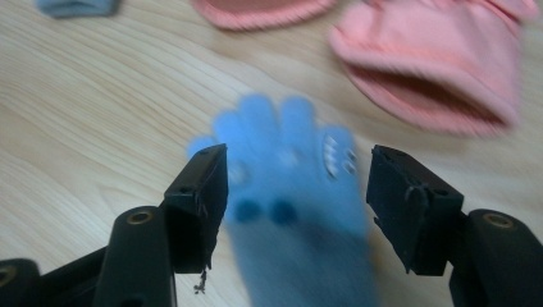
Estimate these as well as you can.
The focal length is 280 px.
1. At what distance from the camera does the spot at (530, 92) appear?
15.7 cm
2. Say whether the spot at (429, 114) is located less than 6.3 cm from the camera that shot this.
nope
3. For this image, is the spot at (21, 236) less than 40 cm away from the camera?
yep
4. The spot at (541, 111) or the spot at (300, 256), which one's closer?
the spot at (300, 256)
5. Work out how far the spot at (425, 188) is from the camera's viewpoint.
7.1 cm
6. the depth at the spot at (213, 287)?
14.2 cm
